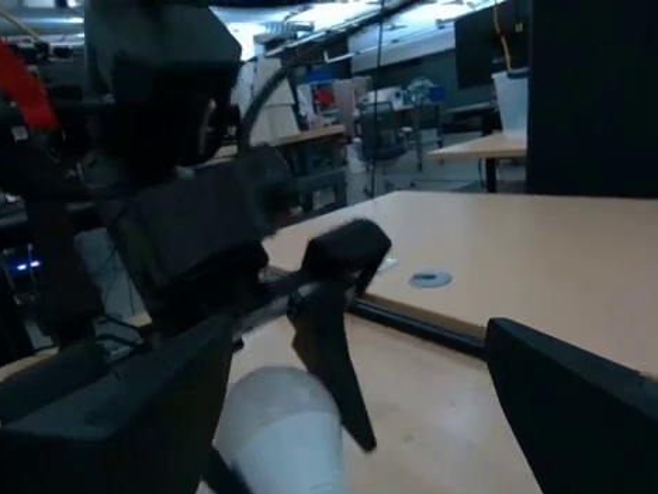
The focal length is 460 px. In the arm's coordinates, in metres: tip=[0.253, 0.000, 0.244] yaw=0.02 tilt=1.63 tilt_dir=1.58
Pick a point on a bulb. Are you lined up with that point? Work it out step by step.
Bulb: pixel (280, 425)
Where the gripper would land, going straight down: below the image
Error right in the image ≈ -0.037 m
Error up in the image ≈ 0.061 m
Image right, in the arm's axes = (cos(yaw), sin(yaw)) = (cos(0.02), sin(0.02)) = (1.000, 0.020)
Image up, in the arm's axes = (-sin(yaw), cos(yaw)) = (-0.020, 1.000)
Move = error right · image right + error up · image up = -0.037 · (1.000, 0.020) + 0.061 · (-0.020, 1.000) = (-0.038, 0.060) m
Target = tip + move = (0.253, 0.000) + (-0.038, 0.060) = (0.215, 0.060) m
Length of the move = √((-0.038)² + 0.060²) = 0.071 m
Lined up (within 0.02 m)? 0.071 ≥ 0.02, so no
